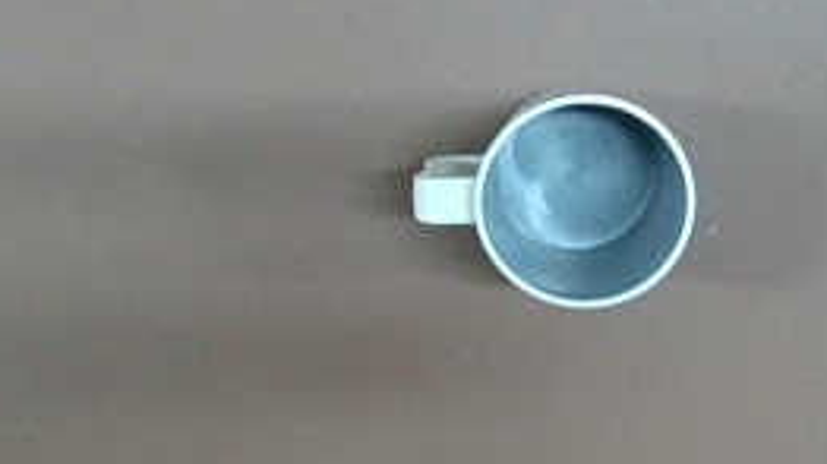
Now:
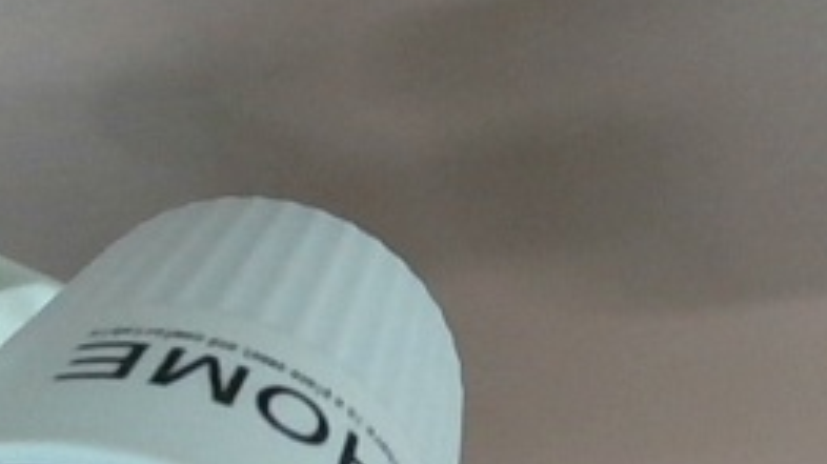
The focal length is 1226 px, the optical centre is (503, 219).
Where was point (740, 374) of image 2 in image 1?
[451, 305]
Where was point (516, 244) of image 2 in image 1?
[349, 203]
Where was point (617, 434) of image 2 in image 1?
[376, 334]
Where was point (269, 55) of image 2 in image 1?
[250, 70]
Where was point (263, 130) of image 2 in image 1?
[233, 110]
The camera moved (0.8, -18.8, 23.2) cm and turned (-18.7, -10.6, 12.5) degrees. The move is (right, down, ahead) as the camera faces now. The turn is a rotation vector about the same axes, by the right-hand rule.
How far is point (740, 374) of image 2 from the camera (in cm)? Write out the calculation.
Match in image 1: (451, 305)
Lens distortion: small
Corrected for the turn = (451, 305) rotated by (18.7, 10.6, -12.5) degrees = (657, -117)
Disparity in y = -117 − 374 = -491 px
Pixels from centre = -117 − 219 = -336 px
Depth = (focal length × move down − pixels from centre × move ahead) ÷ disparity = (1226 × (-18.8) − (-336) × 23.2) ÷ (-491) = (-23048.8 − (-7795.2)) ÷ (-491) = -15253.6 ÷ (-491) = 31.1 cm
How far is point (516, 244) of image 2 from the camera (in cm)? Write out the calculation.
Match in image 1: (349, 203)
Lens distortion: small
Corrected for the turn = (349, 203) rotated by (18.7, 10.6, -12.5) degrees = (529, -199)
Disparity in y = -199 − 244 = -443 px
Pixels from centre = -199 − 219 = -418 px
Depth = (focal length × move down − pixels from centre × move ahead) ÷ disparity = (1226 × (-18.8) − (-418) × 23.2) ÷ (-443) = (-23048.8 − (-9697.6)) ÷ (-443) = -13351.2 ÷ (-443) = 30.1 cm
